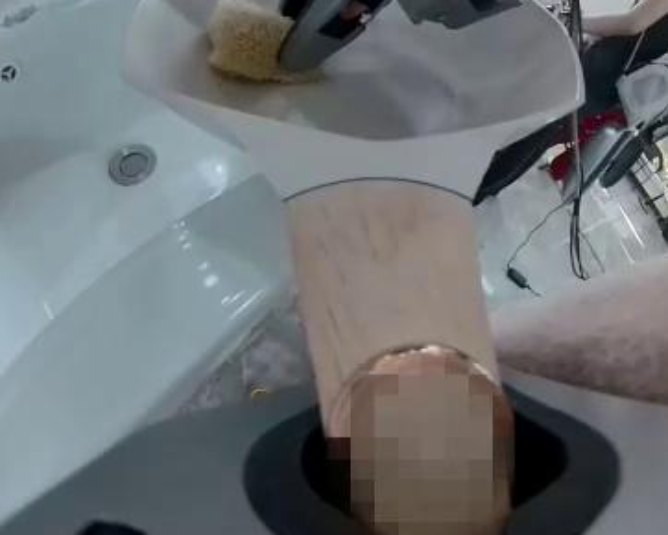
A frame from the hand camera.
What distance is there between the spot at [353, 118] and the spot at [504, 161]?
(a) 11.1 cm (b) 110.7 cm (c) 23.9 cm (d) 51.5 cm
b
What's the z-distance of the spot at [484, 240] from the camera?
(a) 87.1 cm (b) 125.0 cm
b
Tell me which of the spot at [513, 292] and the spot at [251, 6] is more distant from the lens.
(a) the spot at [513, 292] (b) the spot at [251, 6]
a
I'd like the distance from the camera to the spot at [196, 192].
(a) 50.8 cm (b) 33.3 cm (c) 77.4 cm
b
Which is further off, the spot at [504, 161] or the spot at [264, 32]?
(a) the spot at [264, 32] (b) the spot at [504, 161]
b
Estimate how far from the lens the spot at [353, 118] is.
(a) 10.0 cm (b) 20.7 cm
b
